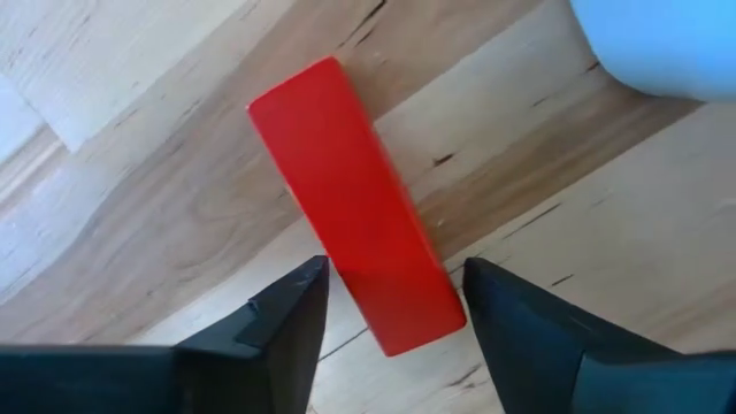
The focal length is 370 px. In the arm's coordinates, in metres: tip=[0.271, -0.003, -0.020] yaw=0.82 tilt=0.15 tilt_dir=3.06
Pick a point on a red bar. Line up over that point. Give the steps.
Red bar: pixel (351, 207)
Going straight down, the gripper lands at: (405, 275)
Error right in the picture ≈ -0.013 m
Error up in the picture ≈ 0.024 m
Picture right, in the arm's axes = (cos(yaw), sin(yaw)) = (cos(0.82), sin(0.82)) = (0.682, 0.731)
Picture up, in the arm's axes = (-sin(yaw), cos(yaw)) = (-0.731, 0.682)
Move = error right * picture right + error up * picture up = -0.013 * (0.682, 0.731) + 0.024 * (-0.731, 0.682) = (-0.026, 0.007) m
New position = tip + move = (0.271, -0.003) + (-0.026, 0.007) = (0.245, 0.004) m
Length of the move = sqrt((-0.026)^2 + 0.007^2) = 0.027 m
Already lined up (within 0.02 m)? 0.027 >= 0.02, so no
